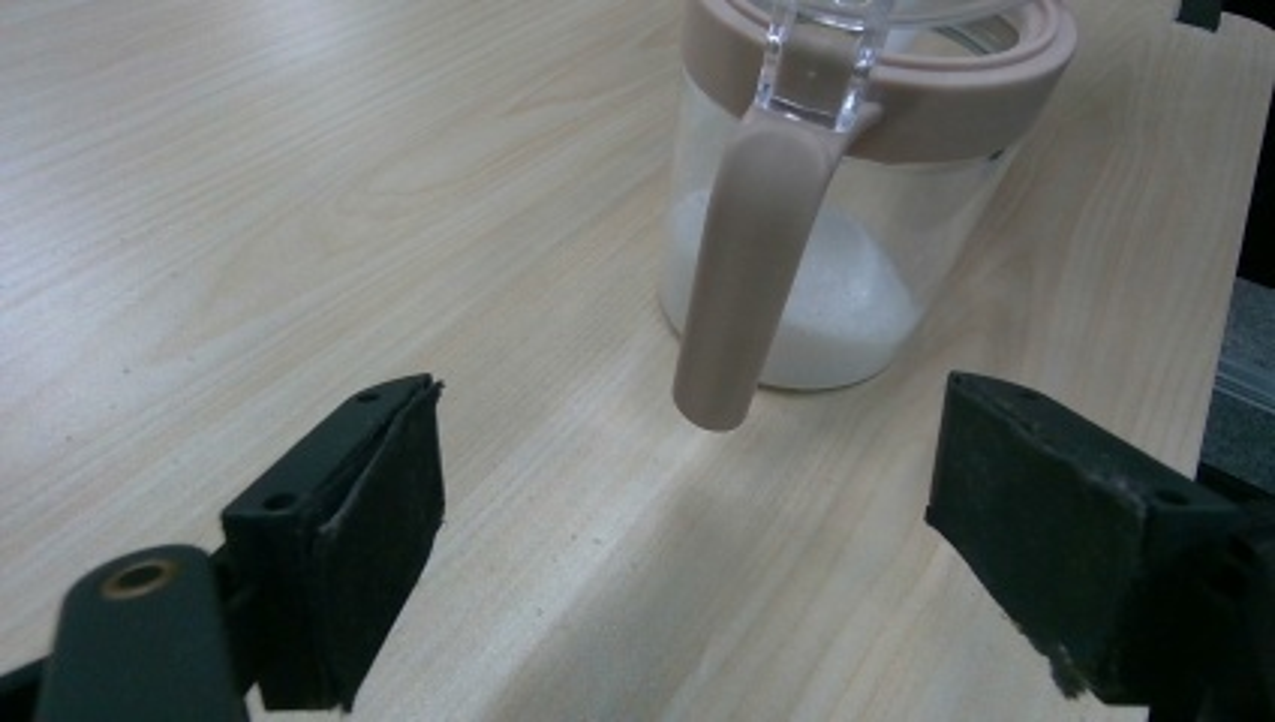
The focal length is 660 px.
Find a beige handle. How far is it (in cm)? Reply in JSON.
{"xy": [777, 169], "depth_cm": 10.6}
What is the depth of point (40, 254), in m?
0.20
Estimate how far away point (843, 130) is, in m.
0.11
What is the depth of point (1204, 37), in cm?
36.1
